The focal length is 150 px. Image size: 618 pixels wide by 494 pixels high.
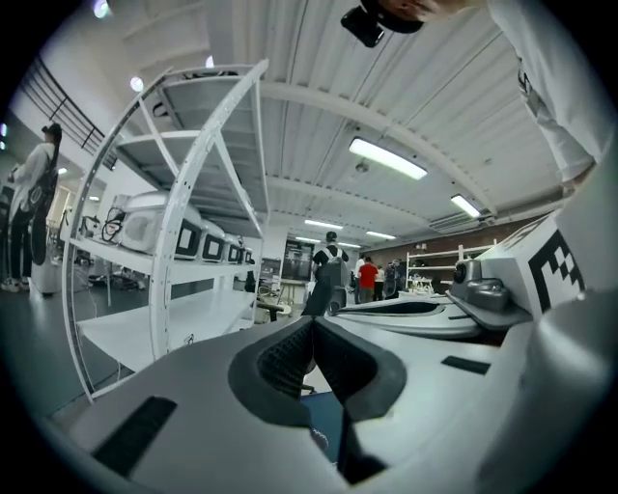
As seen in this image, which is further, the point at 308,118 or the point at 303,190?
the point at 303,190

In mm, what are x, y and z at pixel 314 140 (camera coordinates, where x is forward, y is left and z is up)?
(1909, -54, 1574)

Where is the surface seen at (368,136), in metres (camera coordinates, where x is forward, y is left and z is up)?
(1.665, -0.797, 1.507)

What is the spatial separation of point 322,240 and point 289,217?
1.469 m

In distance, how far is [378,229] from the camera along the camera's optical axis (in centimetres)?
485.4

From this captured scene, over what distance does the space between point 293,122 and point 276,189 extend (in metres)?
2.002

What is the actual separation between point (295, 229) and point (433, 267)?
4839 millimetres

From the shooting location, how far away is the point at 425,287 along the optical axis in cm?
251.4

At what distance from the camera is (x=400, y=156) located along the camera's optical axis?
4.975ft

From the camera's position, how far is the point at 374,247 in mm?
5568

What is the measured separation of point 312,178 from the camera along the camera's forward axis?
9.513ft

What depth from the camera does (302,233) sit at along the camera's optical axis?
534.6 cm

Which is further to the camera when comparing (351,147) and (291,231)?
(291,231)

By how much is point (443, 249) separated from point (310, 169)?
4658mm

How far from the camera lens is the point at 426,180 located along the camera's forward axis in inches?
86.90

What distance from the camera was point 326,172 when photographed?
8.642ft

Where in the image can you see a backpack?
(330, 275)
